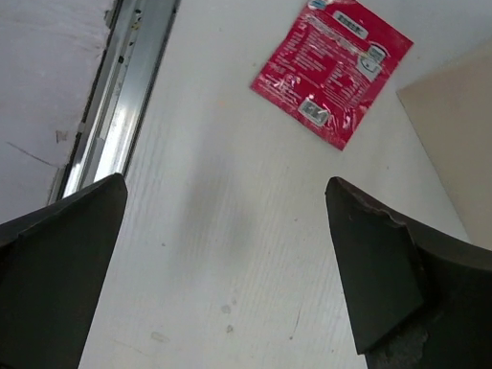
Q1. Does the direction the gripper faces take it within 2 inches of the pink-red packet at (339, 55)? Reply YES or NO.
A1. NO

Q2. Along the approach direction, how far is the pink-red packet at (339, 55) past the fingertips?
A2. Around 16.3 centimetres

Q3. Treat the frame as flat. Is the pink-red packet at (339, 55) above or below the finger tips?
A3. Above

